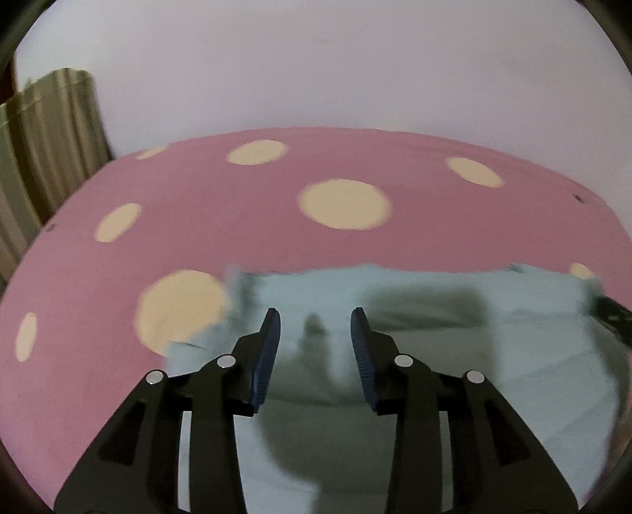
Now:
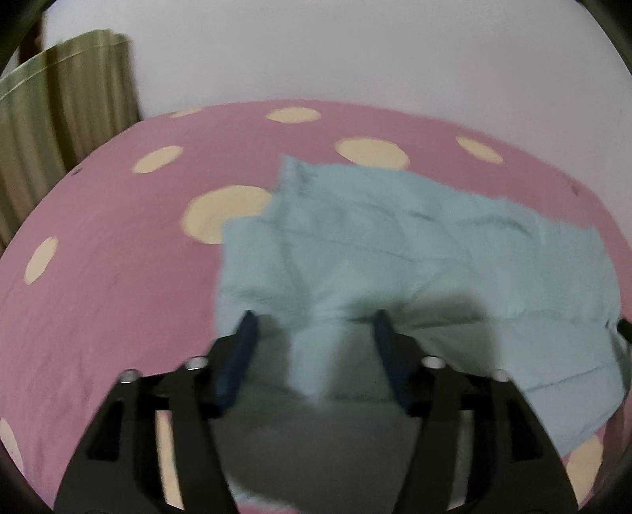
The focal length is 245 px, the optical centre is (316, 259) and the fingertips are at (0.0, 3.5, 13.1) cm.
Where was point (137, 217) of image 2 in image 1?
[98, 307]
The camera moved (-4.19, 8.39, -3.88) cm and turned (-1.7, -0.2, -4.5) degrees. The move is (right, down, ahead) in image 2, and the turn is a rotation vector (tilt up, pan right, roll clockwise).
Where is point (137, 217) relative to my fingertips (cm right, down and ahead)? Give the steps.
In image 1: (98, 307)
Lens distortion: too large to triangulate
Estimated depth ~ 24.4 cm
Right of the camera ~ -22.5 cm
Down from the camera ~ -5.2 cm
From the fingertips = (right, down, depth) - fingertips = (-22.5, -5.2, 24.4) - (0.0, 3.5, 13.1) = (-22.5, -8.7, 11.3) cm
Would the fingertips close on that exact spot? no
